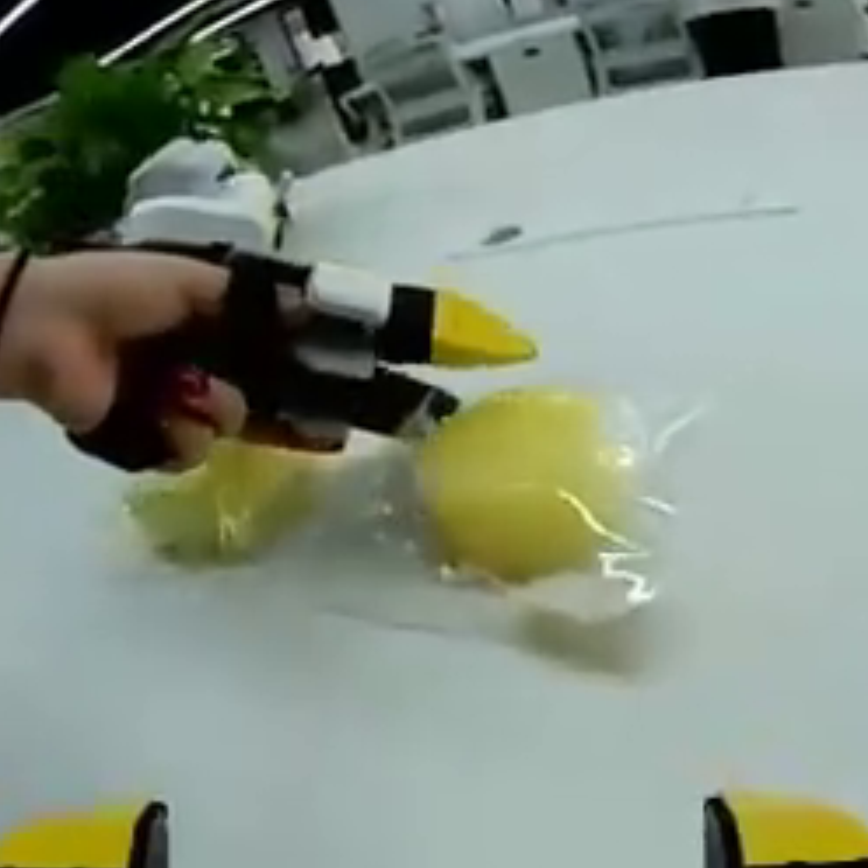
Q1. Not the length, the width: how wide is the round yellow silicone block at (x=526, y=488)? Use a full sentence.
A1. Side to side, the width of the round yellow silicone block at (x=526, y=488) is about 7.9 centimetres.

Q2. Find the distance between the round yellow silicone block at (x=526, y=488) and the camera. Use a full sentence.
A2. The estimated depth of the round yellow silicone block at (x=526, y=488) from the camera is 26.5 centimetres.

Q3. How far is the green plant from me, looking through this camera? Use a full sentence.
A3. The camera is separated from the green plant by 69.2 centimetres.

